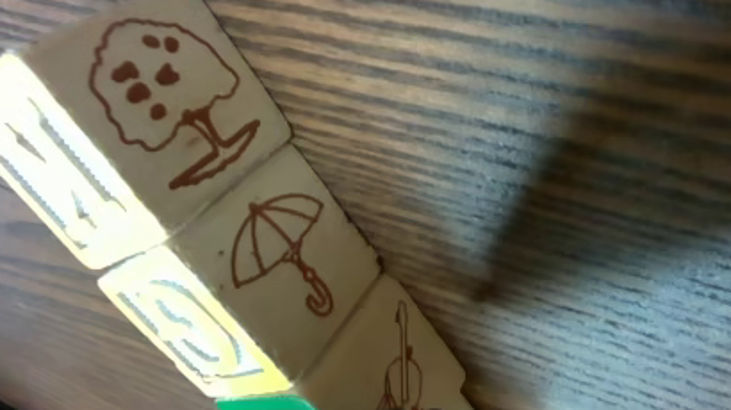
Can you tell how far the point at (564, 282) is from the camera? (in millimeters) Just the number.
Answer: 89
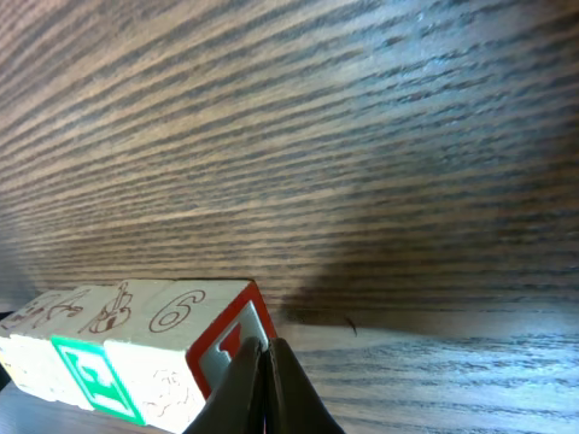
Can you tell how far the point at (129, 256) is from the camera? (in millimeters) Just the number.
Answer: 127
